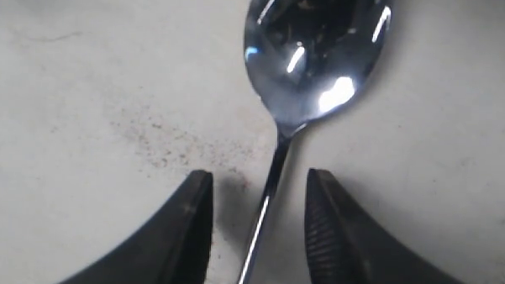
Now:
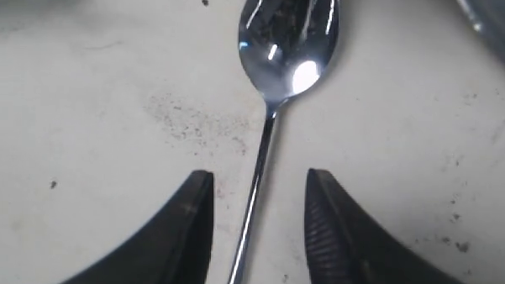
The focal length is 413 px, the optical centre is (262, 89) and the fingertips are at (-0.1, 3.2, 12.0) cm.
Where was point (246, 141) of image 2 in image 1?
[248, 174]
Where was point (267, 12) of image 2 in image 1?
[288, 2]
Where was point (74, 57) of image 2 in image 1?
[16, 50]
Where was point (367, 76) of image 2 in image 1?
[417, 95]
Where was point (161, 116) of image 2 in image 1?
[135, 136]
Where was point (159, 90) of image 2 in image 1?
[132, 101]
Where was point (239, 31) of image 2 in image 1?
[245, 27]
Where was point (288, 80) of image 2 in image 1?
[309, 97]
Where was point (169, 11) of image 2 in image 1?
out of view
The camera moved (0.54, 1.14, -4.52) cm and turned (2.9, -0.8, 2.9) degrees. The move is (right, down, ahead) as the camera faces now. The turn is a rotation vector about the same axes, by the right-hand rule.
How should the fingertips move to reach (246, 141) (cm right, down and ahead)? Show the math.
Same point in image 1: (248, 174)
Lens distortion: small
Corrected for the turn = (248, 174) rotated by (-2.9, 0.8, -2.9) degrees = (259, 196)
Parallax in y = 196 − 141 = 55 px
Pixels from centre = 196 − 89 = 107 px
Depth = (focal length × move down − pixels from centre × move ahead) / parallax = (413 × 1.14 − 107 × (-4.52)) / 55 = (470.82 − (-483.64)) / 55 = 954.46 / 55 = 17.4 cm
Right of the camera = (x − centre x) × depth / focal length = (246 − 262) × 17.4 / 413 = -0.7 cm
Down from the camera = (y − centre y) × depth / focal length = (141 − 89) × 17.4 / 413 = 2.2 cm
Offset = (right, down, depth) − fingertips = (-0.7, 2.2, 17.4) − (-0.1, 3.2, 12.0) = (-0.6, -1.0, 5.4) cm
Would closing now pinch that exact spot? no
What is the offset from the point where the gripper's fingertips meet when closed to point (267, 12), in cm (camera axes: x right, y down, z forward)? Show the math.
Same point in image 1: (288, 2)
Lens distortion: small
Corrected for the turn = (288, 2) rotated by (-2.9, 0.8, -2.9) degrees = (290, 22)
Parallax in x = 290 − 267 = 23 px
Pixels from centre = 290 − 262 = 28 px
Depth = (focal length × move right − pixels from centre × move ahead) / parallax = (413 × 0.54 − 28 × (-4.52)) / 23 = (223.02 − (-126.56)) / 23 = 349.58 / 23 = 15.2 cm
Right of the camera = (x − centre x) × depth / focal length = (267 − 262) × 15.2 / 413 = 0.2 cm
Down from the camera = (y − centre y) × depth / focal length = (12 − 89) × 15.2 / 413 = -2.8 cm
Offset = (right, down, depth) − fingertips = (0.2, -2.8, 15.2) − (-0.1, 3.2, 12.0) = (0.3, -6.0, 3.2) cm
Would closing now pinch that exact spot? no
